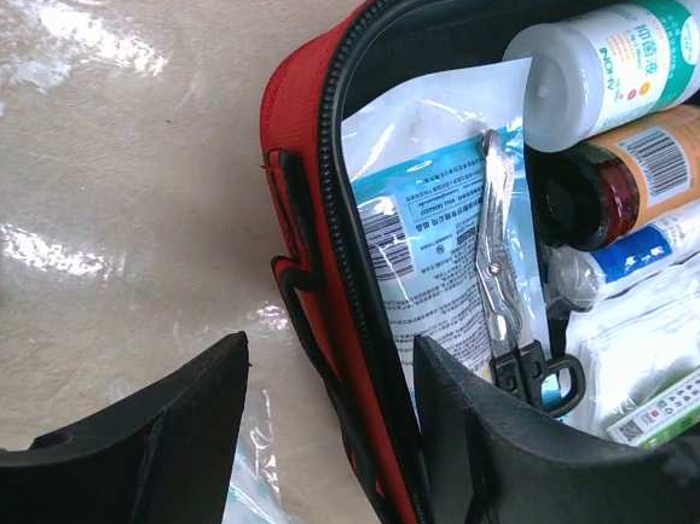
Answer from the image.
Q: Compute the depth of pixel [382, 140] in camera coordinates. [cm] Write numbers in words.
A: Sixteen centimetres
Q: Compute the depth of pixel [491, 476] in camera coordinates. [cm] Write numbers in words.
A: Seven centimetres
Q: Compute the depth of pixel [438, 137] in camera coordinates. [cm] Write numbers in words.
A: Sixteen centimetres
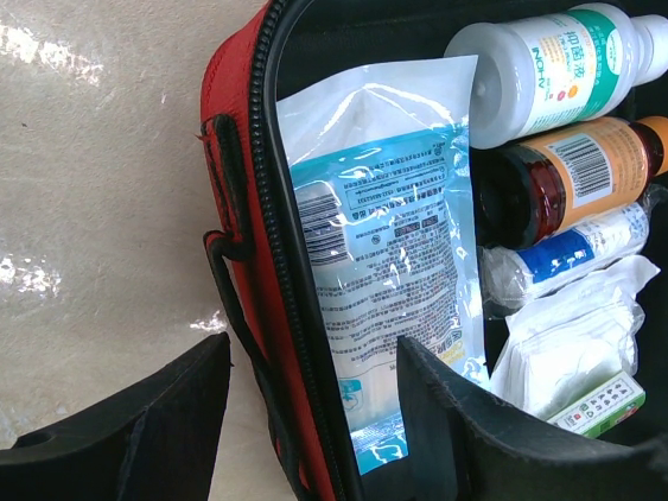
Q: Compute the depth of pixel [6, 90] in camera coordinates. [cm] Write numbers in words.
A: Fifteen centimetres
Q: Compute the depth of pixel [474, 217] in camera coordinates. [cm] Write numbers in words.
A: Twenty-one centimetres
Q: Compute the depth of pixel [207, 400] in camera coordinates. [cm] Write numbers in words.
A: Twelve centimetres
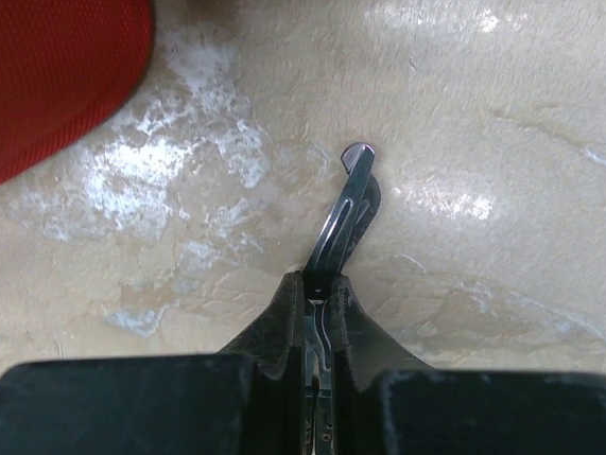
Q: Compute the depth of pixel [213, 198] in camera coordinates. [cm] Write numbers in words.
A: Fifteen centimetres
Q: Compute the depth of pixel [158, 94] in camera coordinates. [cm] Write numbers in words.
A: Thirteen centimetres
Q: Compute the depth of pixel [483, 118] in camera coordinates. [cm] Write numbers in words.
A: Thirteen centimetres
